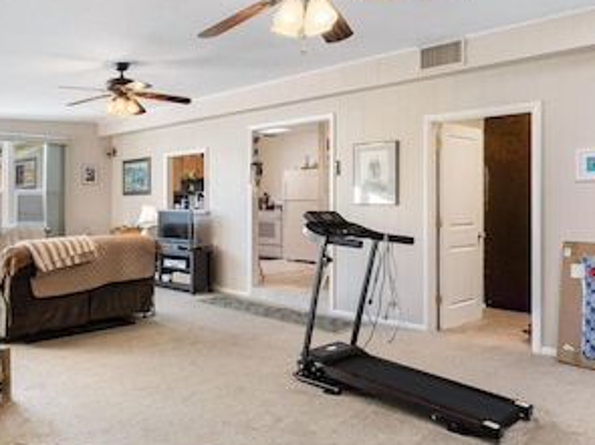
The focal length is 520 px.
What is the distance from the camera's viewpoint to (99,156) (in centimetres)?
814

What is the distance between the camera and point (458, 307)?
5462 mm

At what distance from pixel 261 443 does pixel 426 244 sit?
117 inches

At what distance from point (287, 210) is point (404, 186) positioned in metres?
4.95

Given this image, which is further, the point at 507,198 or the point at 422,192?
the point at 507,198

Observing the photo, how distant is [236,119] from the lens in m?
6.56

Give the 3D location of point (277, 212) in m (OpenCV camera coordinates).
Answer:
(-0.49, -0.19, 10.21)

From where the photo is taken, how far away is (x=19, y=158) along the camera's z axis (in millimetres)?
7358

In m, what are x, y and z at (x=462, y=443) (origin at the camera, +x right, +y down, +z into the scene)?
(0.77, 1.11, 2.90)

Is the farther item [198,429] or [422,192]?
[422,192]

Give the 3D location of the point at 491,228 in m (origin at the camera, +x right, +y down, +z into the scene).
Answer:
(2.02, 0.07, 6.53)

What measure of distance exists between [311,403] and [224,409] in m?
0.53

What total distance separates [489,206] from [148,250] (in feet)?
12.7

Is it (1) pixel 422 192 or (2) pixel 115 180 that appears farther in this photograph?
(2) pixel 115 180

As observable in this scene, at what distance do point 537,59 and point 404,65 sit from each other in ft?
3.22

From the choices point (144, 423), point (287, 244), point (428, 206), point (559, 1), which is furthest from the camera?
point (287, 244)

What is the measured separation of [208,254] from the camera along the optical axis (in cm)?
689

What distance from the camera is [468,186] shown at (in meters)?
5.58

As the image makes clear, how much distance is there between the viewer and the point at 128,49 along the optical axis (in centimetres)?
421

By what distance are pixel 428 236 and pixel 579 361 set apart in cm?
145

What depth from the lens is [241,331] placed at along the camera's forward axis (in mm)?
4877

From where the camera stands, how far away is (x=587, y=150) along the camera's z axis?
4.43 meters

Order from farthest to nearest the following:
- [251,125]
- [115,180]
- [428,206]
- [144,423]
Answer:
1. [115,180]
2. [251,125]
3. [428,206]
4. [144,423]
